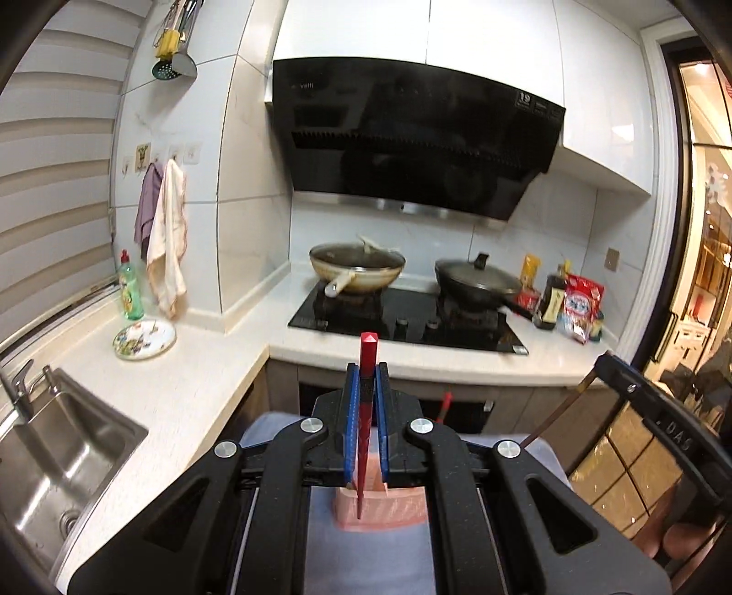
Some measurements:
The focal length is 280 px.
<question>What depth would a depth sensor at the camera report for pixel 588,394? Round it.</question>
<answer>Around 29 inches.</answer>
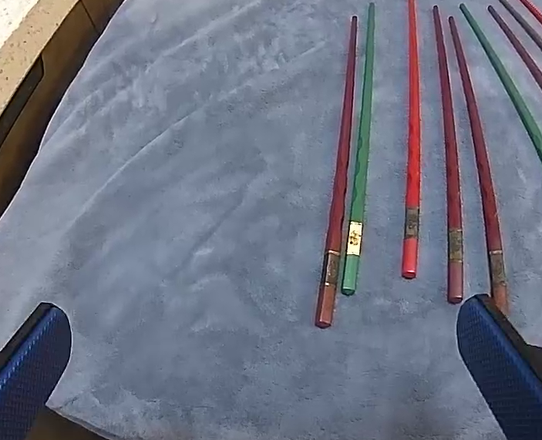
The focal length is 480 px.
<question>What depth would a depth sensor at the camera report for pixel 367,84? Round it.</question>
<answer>Around 12 inches.</answer>
